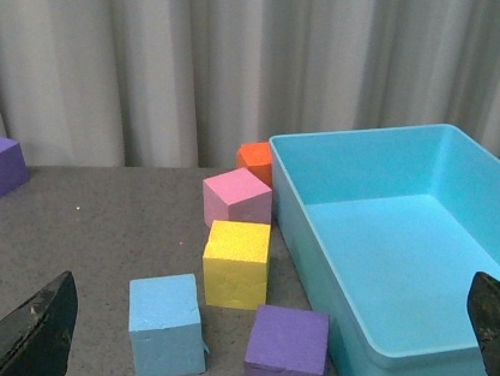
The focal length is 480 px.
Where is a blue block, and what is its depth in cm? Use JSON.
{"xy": [166, 324], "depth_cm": 37.4}
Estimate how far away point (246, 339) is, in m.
0.44
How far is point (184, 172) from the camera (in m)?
0.71
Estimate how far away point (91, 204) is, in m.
0.63
